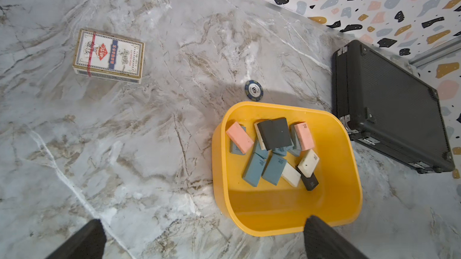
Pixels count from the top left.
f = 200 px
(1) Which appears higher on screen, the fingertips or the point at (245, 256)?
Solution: the fingertips
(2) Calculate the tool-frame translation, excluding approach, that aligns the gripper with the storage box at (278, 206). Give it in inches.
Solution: 4.7 in to the right; 7.4 in down
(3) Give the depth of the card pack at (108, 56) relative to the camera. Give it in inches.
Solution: 11.2 in
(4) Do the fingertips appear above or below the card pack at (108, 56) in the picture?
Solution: below
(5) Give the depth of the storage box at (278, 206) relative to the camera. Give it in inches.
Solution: 12.9 in
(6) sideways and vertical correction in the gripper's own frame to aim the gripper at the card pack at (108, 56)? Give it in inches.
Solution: 5.4 in to the left; 1.1 in up
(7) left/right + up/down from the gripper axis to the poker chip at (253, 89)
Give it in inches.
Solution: 3.7 in to the right; 1.8 in down
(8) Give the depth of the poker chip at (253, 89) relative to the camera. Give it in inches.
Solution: 15.1 in
